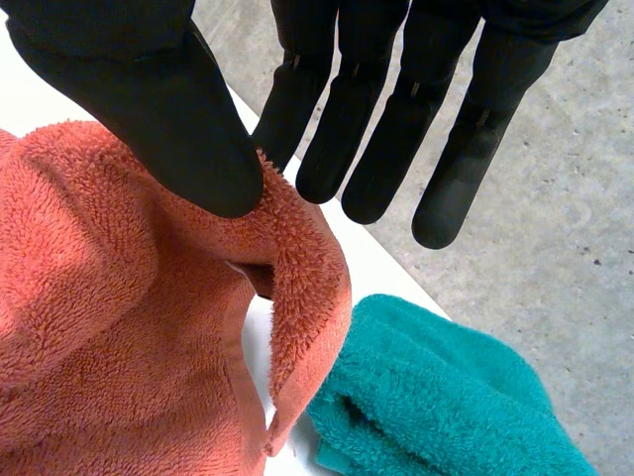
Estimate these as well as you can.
- Depth to the spot at pixel [355, 231], please. No need to be exact.
- ~0.58 m
- Please identify which of the spot at pixel [366, 200] and the spot at pixel [390, 415] is nearest the camera.
- The spot at pixel [366, 200]
- Tell me the distance from the camera to the spot at pixel [499, 269]. No need to be exact.
- ~0.58 m
- How far is it from the spot at pixel [366, 200] over to the spot at pixel [499, 269]? No need to be exact.
- ~0.52 m
- Work out whether the spot at pixel [606, 362] or the spot at pixel [323, 142] is the more distant one.
- The spot at pixel [606, 362]
